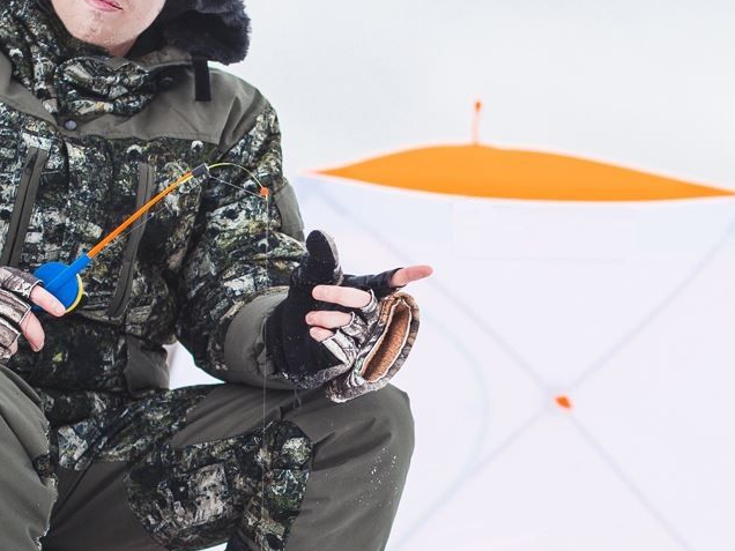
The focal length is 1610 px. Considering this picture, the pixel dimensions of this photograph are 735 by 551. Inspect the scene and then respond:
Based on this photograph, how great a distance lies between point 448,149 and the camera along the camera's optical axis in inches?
179

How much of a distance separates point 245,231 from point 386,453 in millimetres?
439

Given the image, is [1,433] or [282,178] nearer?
[1,433]

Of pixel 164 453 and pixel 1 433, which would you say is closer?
pixel 1 433

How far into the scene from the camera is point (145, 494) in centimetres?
208

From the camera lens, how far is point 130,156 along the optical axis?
2.21 metres

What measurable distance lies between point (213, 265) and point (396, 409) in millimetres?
383

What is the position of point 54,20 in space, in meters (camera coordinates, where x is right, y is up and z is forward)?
(-0.43, 0.35, 2.25)

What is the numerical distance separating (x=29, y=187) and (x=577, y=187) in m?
2.59

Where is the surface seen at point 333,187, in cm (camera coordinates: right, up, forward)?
(-9, 24, 440)

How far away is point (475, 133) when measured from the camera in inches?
180

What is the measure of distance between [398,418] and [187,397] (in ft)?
0.94

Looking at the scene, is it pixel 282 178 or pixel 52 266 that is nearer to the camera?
pixel 52 266

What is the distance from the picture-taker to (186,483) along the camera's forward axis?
206 cm

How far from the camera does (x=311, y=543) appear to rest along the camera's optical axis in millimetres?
1985

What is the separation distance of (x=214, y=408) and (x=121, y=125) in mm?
422

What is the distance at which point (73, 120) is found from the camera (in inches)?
86.7

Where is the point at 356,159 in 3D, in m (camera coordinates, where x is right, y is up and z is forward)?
(-0.03, 0.32, 4.49)

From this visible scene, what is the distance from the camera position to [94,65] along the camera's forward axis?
2.21m

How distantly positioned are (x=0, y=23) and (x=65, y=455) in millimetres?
599

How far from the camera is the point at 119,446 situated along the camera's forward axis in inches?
82.7
